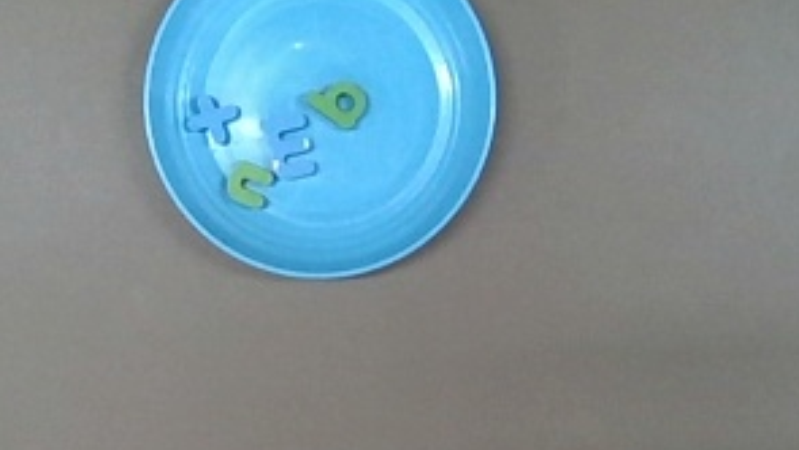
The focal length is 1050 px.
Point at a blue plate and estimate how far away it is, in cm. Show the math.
Location: (323, 63)
Edges: (144, 100), (494, 100)
Size in pixels = 494 − 144 = 350 px
True size ≈ 19.9 cm
Distance from the camera = focal length × true size / size in pixels = 1050 × 19.9 / 350 = 59.7 cm
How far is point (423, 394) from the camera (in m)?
0.636
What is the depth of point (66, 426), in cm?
64.2
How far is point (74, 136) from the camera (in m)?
0.622
